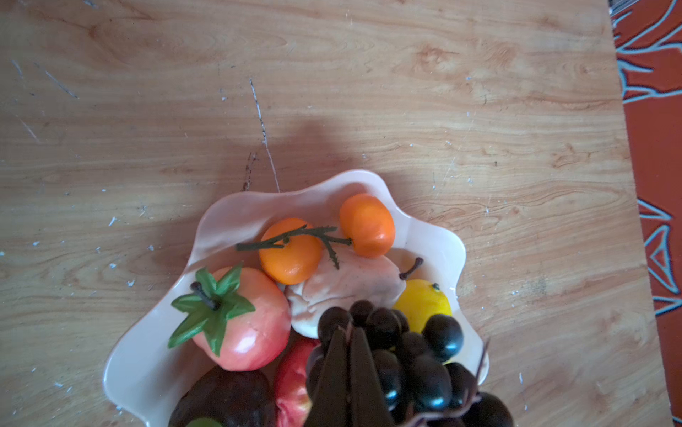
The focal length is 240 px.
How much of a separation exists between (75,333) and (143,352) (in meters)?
0.088

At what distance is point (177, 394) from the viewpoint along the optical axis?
0.154 metres

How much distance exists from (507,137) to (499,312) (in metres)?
0.206

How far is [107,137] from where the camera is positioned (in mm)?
187

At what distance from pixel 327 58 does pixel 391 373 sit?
0.839ft

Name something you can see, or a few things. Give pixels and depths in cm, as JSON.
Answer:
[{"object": "red apple", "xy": [292, 384], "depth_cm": 15.8}, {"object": "pale pink fruit bowl", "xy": [236, 207], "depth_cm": 15.3}]

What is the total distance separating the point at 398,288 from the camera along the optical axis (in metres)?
0.168

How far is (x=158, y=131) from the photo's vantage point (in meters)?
0.198

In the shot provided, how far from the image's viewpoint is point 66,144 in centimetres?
18.0

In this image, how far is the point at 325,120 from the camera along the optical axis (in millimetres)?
240

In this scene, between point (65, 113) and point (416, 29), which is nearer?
point (65, 113)

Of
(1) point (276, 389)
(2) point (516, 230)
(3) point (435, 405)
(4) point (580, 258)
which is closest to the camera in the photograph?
(3) point (435, 405)

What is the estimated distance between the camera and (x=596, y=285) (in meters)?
0.344

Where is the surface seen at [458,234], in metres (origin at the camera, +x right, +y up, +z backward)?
(0.130, -0.032, -0.279)

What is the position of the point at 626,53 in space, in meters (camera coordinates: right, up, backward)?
(0.514, 0.259, -0.437)

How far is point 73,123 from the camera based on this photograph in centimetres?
18.2

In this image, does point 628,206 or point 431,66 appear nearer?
point 431,66

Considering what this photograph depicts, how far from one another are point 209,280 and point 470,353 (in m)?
0.205
